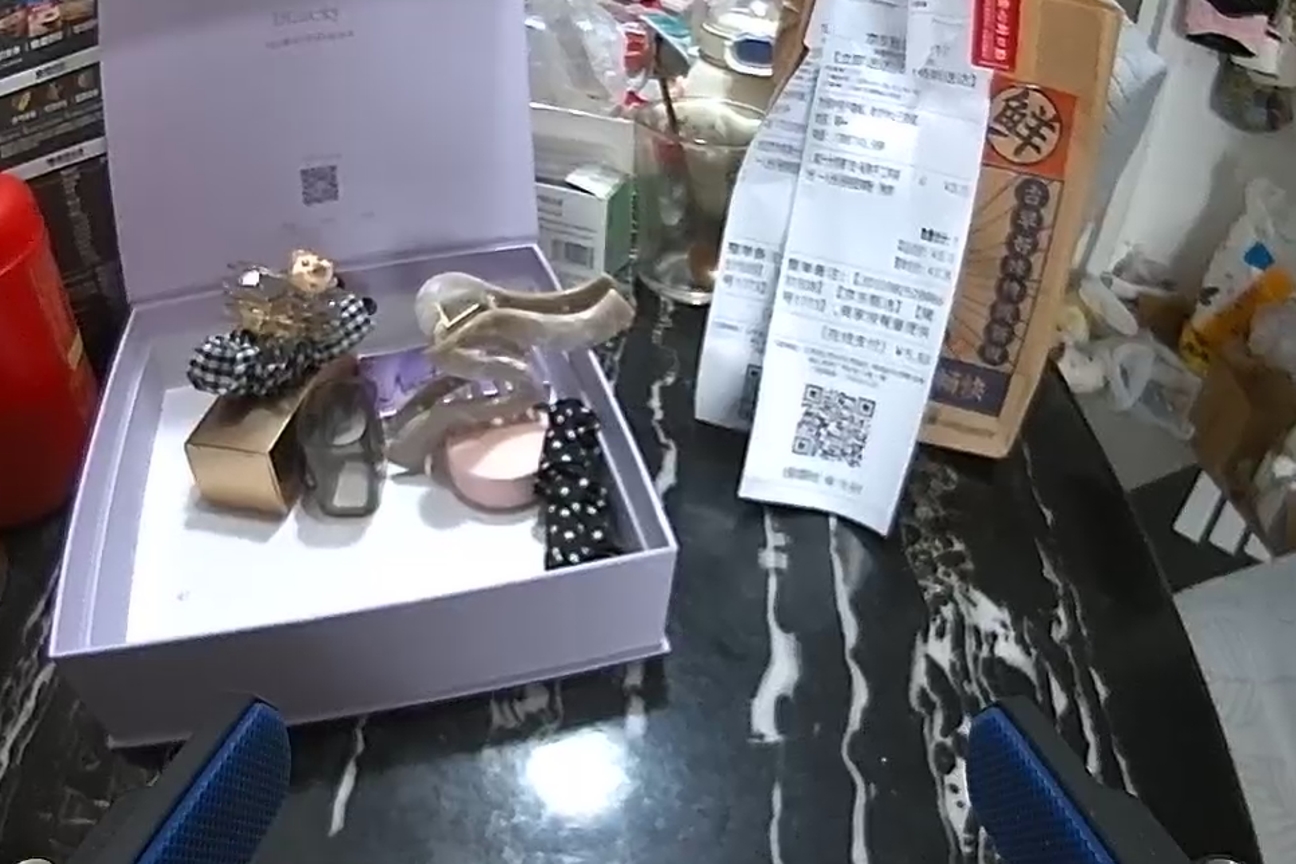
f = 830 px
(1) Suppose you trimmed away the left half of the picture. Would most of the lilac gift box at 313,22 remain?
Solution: No
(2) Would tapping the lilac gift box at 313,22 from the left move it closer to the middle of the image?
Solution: Yes
